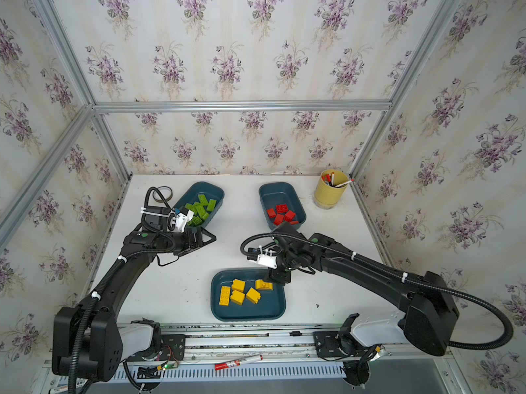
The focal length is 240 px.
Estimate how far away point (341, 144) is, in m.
1.168
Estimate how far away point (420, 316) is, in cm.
40.6
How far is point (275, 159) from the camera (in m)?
1.224
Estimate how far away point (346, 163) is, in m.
1.258
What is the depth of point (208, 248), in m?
0.968
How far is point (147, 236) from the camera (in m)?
0.592
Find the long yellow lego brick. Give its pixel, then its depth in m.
(225, 292), 0.847 m
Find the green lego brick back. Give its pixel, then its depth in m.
(202, 198), 1.122 m
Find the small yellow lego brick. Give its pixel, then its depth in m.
(237, 297), 0.822 m
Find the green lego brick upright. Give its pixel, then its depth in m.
(210, 206), 1.095 m
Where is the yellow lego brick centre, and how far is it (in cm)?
(238, 284), 85.1 cm
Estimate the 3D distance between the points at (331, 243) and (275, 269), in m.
0.200
